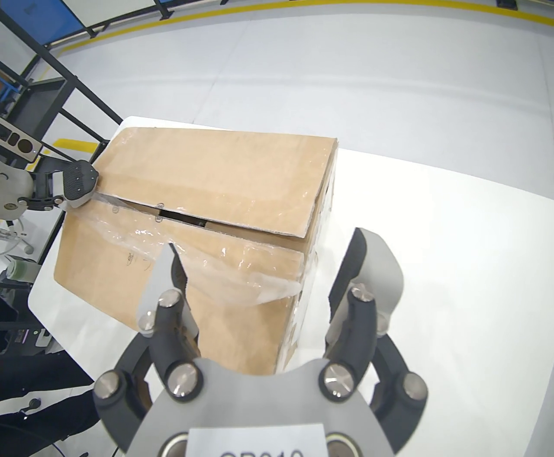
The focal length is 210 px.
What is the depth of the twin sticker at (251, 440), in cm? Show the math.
Physical span ~ 3.2 cm
Opposite edges: (188, 440), (325, 440)
Apparent span = 325 - 188 = 137 px
Distance = focal length * physical span / apparent span = 210 * 3.2 / 137 = 4.9 cm
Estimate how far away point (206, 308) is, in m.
0.190
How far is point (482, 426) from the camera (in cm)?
22.6
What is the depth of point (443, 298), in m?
0.279
